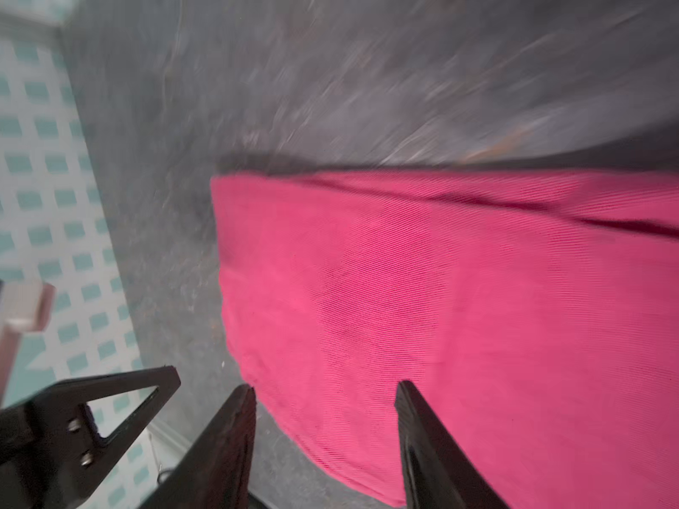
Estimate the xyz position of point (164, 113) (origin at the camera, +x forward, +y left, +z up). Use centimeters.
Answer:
(34.3, 22.1, 16.6)

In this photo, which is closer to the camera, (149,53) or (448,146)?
(448,146)

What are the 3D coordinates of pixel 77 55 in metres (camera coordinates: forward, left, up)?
(0.434, 0.428, 0.301)

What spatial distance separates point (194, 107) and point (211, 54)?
0.189ft

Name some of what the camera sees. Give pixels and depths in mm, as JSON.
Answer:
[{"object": "cloth", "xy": [474, 308], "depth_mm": 189}]

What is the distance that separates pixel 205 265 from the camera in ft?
1.19

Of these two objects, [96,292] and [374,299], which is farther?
[96,292]

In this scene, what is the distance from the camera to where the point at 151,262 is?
1.451 feet

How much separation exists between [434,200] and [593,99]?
8.9cm

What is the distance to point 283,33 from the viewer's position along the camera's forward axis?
234 millimetres

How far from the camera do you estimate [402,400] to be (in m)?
0.09

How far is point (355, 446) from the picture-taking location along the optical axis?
24.0 centimetres

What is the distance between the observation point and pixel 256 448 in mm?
392

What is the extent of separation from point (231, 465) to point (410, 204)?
169mm

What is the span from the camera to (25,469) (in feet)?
0.49

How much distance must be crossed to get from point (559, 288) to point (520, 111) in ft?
0.32

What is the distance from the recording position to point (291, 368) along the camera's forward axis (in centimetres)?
27.2

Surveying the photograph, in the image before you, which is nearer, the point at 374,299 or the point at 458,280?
the point at 458,280
